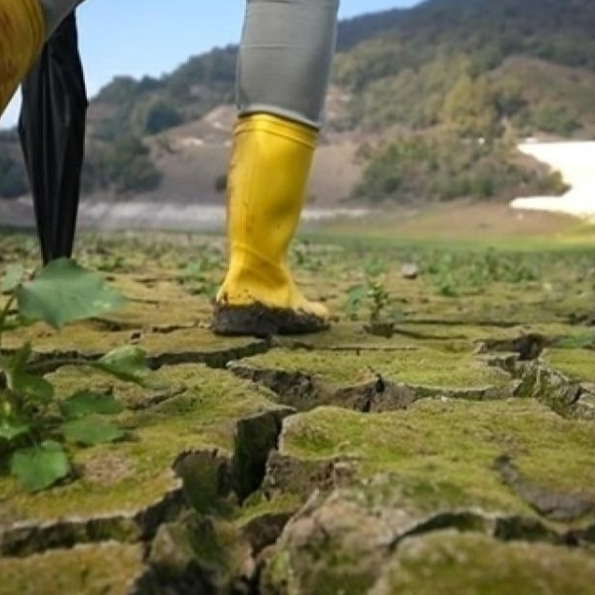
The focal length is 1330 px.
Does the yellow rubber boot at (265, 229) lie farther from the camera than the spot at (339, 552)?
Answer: yes
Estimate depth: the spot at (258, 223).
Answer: Approximately 188.0 centimeters.
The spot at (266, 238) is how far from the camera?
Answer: It's roughly 189.2 centimeters from the lens.
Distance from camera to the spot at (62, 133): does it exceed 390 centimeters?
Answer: no
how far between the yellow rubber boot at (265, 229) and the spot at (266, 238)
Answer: About 1.3 centimeters.
